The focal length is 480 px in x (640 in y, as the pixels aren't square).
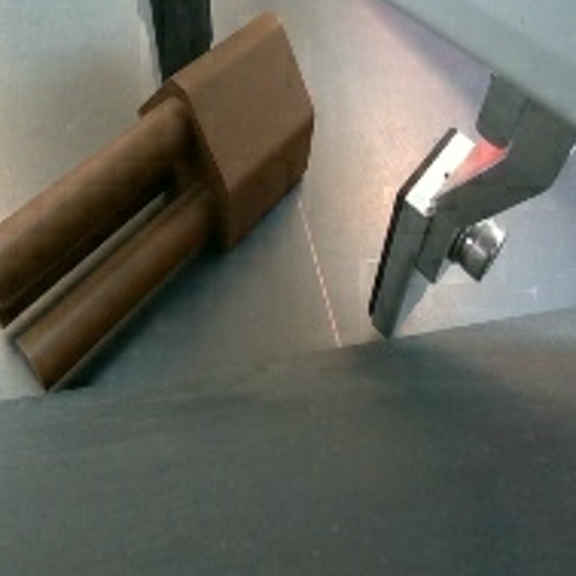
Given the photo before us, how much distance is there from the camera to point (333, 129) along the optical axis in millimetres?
184

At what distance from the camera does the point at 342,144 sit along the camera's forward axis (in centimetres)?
18.0

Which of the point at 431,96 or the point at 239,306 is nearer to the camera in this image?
the point at 239,306

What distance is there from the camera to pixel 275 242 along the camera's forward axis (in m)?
0.153

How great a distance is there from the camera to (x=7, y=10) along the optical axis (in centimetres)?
19.7

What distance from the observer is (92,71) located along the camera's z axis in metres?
0.184

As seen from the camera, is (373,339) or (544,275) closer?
(373,339)

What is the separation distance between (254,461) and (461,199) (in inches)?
2.53

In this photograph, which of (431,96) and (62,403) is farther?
(431,96)

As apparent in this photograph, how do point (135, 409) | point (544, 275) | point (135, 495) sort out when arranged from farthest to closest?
point (544, 275) → point (135, 409) → point (135, 495)

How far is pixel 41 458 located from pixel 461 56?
0.211 meters

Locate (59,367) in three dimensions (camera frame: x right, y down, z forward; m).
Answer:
(-0.056, 0.015, 0.112)

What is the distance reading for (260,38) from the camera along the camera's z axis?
14.0 centimetres

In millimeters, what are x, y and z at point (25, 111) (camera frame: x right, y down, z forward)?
(-97, -49, 168)

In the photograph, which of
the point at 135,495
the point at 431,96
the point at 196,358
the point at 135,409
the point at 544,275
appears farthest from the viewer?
the point at 431,96

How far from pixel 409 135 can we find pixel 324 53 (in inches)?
1.94

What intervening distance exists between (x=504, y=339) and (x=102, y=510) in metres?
0.103

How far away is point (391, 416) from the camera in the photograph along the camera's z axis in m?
0.083

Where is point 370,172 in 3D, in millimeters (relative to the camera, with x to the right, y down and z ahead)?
(30, -31, 175)

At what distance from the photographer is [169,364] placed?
12.7cm

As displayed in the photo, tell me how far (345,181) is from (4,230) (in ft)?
0.362

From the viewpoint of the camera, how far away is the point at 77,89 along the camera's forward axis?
0.581 feet

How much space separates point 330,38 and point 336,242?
0.306 feet
